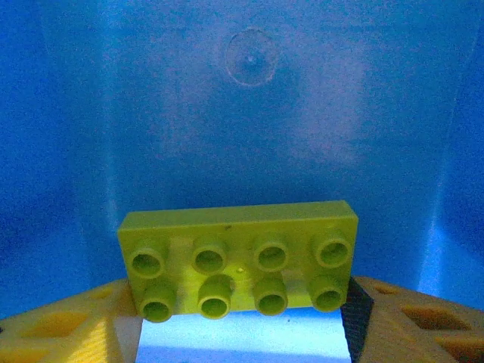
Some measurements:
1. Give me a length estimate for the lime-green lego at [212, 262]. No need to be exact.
~6 cm
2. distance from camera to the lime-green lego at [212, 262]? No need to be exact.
~8 cm
